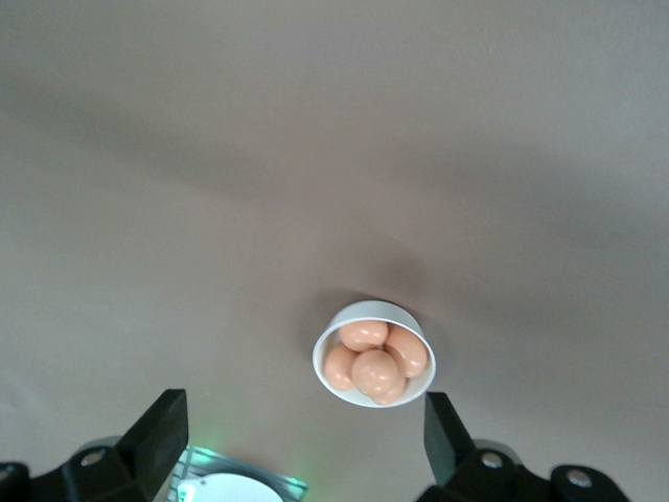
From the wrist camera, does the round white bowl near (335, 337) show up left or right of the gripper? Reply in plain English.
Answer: My answer: right.
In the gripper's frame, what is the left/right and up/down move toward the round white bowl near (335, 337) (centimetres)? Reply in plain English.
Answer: You'd move 1.1 cm to the right and 5.5 cm down.
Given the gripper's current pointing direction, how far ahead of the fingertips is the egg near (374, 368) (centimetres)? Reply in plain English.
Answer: The egg near (374, 368): 18.7 cm.
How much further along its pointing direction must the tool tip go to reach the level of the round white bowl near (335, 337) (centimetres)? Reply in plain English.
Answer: Roughly 24.5 cm.
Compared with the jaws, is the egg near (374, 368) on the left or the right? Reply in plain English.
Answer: Right, that's it.
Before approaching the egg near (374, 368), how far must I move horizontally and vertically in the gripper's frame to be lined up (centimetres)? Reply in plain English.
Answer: To line the gripper up with the egg near (374, 368) in its own frame, it should move 4.6 cm to the right and 6.5 cm down.
